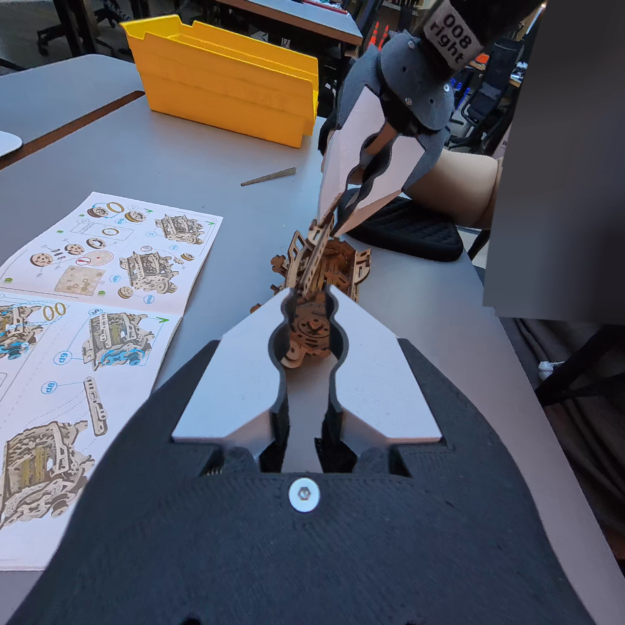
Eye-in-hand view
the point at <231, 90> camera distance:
42 centimeters.
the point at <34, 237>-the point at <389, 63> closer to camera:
The point at <389, 63>.
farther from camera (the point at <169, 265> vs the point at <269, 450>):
The point at <169, 265>.
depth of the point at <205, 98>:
43 centimeters.
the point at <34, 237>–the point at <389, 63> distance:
33 centimeters.
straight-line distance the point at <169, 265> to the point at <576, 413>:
40 centimeters.
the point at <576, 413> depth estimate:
24 centimeters.
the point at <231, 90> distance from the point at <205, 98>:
5 centimeters.
